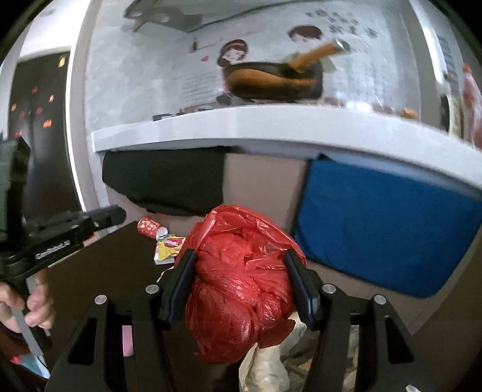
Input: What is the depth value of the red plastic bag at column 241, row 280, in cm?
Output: 9.3cm
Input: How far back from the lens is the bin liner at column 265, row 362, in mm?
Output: 194mm
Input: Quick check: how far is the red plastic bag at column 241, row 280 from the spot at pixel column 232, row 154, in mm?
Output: 277mm
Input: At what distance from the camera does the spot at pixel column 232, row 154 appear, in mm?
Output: 335mm
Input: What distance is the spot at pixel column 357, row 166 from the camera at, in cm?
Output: 23.4cm
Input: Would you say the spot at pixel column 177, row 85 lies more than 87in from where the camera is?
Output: No
